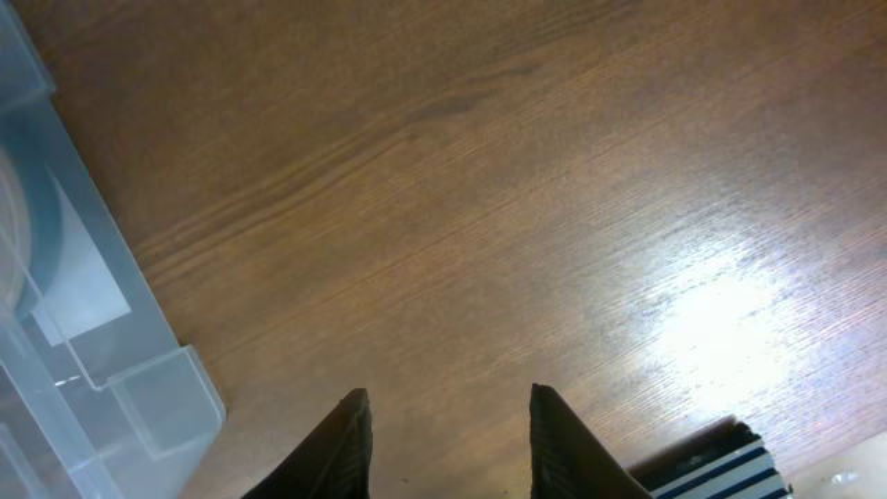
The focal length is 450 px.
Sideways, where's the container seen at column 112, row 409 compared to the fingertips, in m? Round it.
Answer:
left by 0.26 m
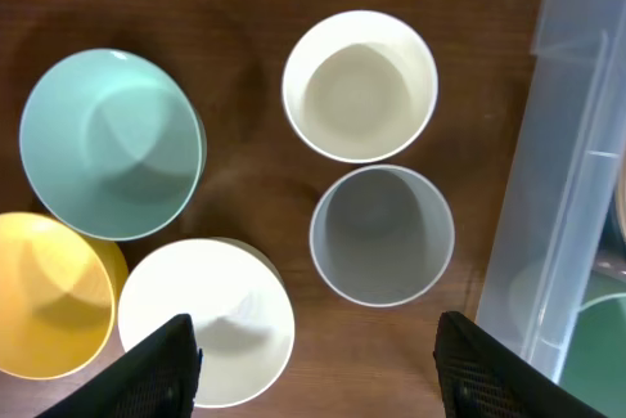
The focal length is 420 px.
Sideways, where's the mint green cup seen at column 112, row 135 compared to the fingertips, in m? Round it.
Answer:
left by 0.15 m
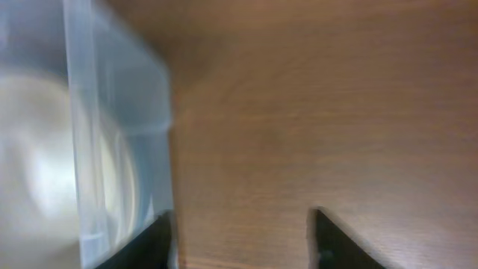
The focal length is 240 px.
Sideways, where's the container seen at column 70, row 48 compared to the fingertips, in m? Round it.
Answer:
left by 0.08 m
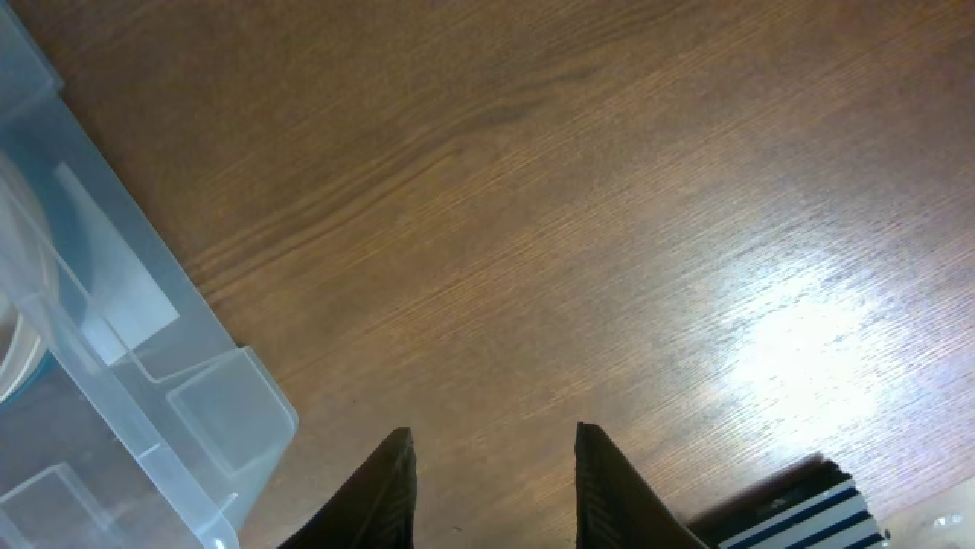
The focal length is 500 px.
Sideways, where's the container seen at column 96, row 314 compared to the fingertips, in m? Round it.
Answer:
left by 0.27 m
